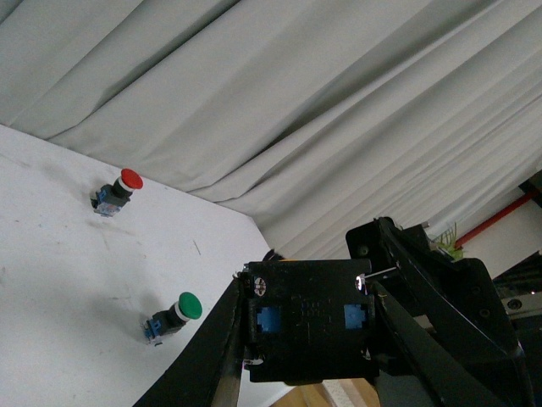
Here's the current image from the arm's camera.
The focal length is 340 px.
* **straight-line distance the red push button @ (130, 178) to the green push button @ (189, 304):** 8.2 in
